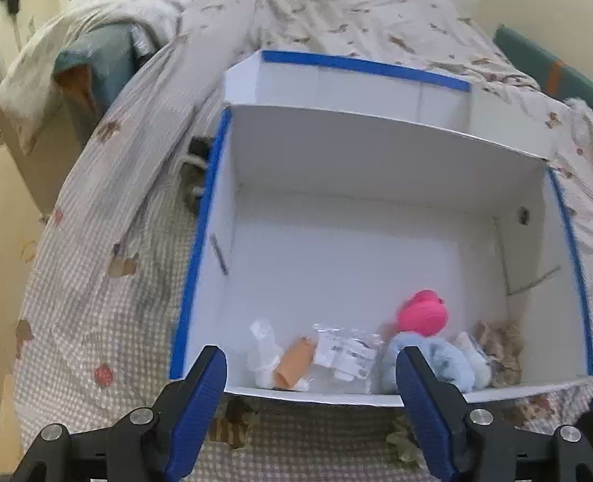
(1) Does the plastic packet near (342, 355) or point (509, 480) sit farther from the camera?
Solution: the plastic packet near (342, 355)
(2) Find the real distance, not the image one, between the plastic packet near (342, 355) and point (124, 53). Report lengths in mm.
Solution: 596 millimetres
(3) How much is the distance from point (407, 98) to point (327, 205)? Report lengths in mm.
Solution: 248 millimetres
(4) Point (327, 205) is less than 270 millimetres from camera, true? Yes or no?
Solution: no
(5) Range to point (124, 53)? Report lengths in mm.
Solution: 465 millimetres
